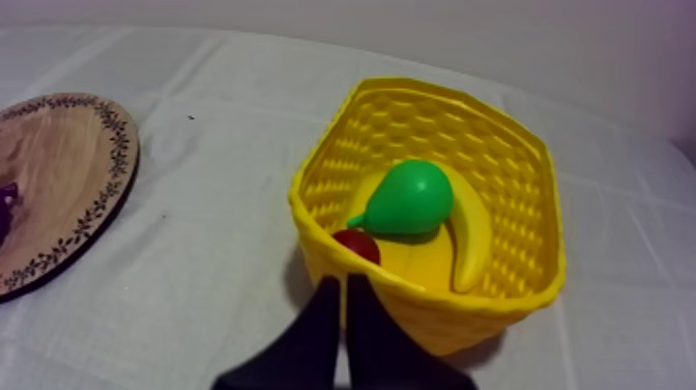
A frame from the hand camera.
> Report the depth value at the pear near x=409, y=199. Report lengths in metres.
0.326 metres
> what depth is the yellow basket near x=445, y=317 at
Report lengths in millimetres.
211 millimetres
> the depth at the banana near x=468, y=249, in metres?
0.332 metres
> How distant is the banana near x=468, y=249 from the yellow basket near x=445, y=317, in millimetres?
130 millimetres
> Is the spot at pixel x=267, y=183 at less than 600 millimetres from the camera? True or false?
true
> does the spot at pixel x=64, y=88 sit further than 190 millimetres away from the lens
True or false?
true
